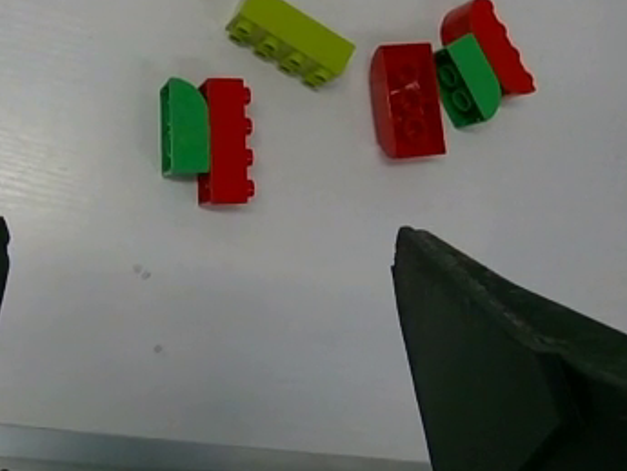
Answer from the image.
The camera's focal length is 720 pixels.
If the photo were rotated 180 degrees, would the yellow-green lego at (268, 26) be to the right or left of the green lego at (469, 86)? Answer: right
If a cursor that belongs on the green lego at (469, 86) sat on the yellow-green lego at (268, 26) instead, which way would it be off, right or left? Answer: left
